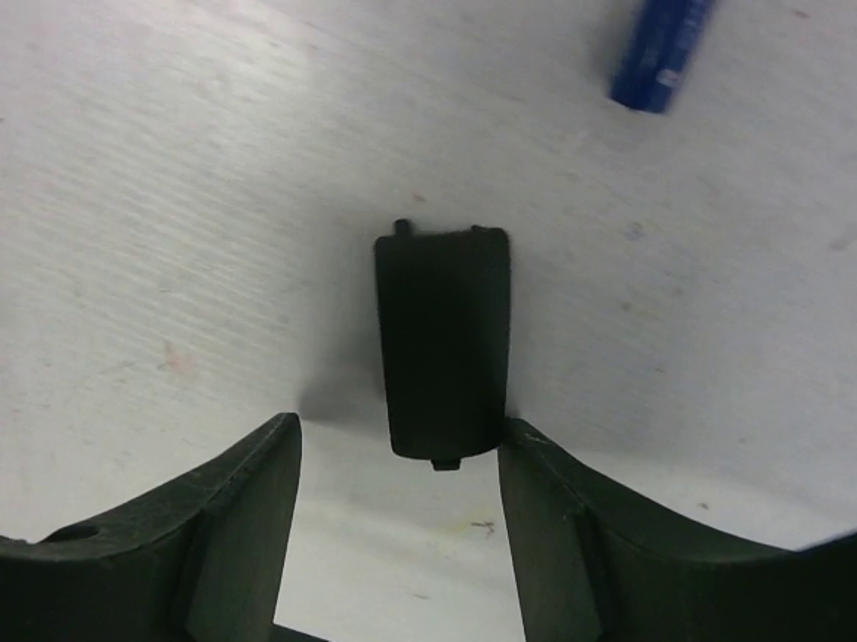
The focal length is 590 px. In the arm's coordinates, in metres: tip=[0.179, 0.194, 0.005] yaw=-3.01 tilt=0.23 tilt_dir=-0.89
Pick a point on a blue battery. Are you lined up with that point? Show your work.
Blue battery: pixel (669, 25)
Where the gripper would land: (396, 426)
Error right in the picture ≈ 0.042 m
Error up in the picture ≈ 0.093 m
Picture right, in the arm's axes = (cos(yaw), sin(yaw)) = (cos(-3.01), sin(-3.01)) = (-0.991, -0.131)
Picture up, in the arm's axes = (-sin(yaw), cos(yaw)) = (0.131, -0.991)
Move = error right × picture right + error up × picture up = 0.042 × (-0.991, -0.131) + 0.093 × (0.131, -0.991) = (-0.029, -0.098) m
New position = tip + move = (0.179, 0.194) + (-0.029, -0.098) = (0.150, 0.096) m
Distance to move = √((-0.029)² + (-0.098)²) = 0.102 m
Lined up (within 0.02 m)? 0.102 ≥ 0.02, so no
